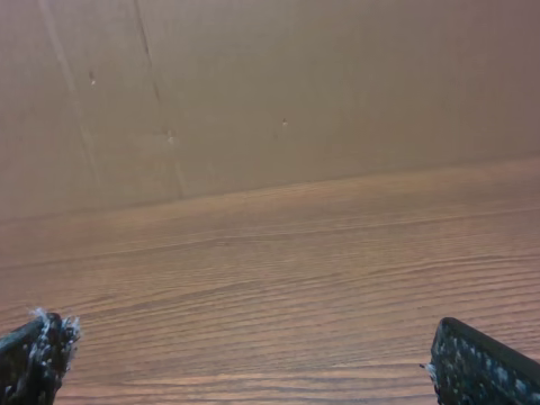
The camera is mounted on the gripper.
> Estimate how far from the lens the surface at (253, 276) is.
425 millimeters from the camera.
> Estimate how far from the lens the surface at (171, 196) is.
660 millimeters from the camera.
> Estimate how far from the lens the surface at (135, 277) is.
454 millimeters from the camera.
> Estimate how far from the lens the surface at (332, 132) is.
614 millimeters from the camera.
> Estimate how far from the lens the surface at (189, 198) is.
652 millimeters from the camera.
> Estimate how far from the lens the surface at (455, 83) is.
583 millimeters from the camera.
